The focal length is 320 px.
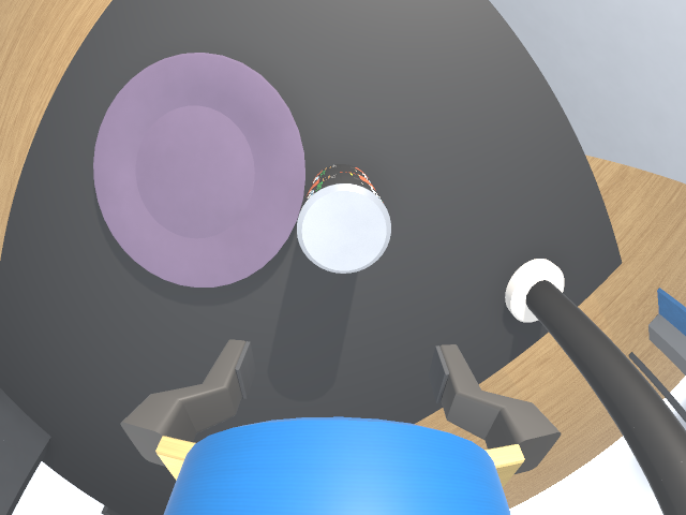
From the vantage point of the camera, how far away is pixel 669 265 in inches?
55.54

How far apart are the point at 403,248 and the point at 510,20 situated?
0.599 meters

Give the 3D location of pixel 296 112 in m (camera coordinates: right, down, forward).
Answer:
(-0.047, -0.145, 0.291)

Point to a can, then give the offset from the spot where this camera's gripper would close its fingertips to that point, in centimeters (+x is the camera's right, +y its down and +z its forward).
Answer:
(343, 221), offset (0.1, -6.1, 10.4)

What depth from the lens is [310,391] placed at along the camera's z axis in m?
0.441

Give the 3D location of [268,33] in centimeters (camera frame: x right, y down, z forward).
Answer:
(-7.5, -22.4, 25.7)

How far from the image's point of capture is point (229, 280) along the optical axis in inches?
13.43

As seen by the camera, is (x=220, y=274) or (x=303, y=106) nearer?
(x=303, y=106)

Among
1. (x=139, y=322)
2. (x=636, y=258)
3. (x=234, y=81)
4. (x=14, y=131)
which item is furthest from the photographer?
(x=636, y=258)

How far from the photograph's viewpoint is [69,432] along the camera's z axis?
1.810ft

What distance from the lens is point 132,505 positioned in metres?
0.748

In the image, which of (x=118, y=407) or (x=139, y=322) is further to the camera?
(x=118, y=407)

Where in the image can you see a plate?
(199,170)

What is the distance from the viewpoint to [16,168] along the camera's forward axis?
1069 millimetres

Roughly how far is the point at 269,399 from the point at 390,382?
0.616 feet

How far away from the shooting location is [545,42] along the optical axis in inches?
17.72

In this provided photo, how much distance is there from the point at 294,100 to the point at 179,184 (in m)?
0.154

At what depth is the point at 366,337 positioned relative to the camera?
1.316 feet

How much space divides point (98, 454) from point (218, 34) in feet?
3.356
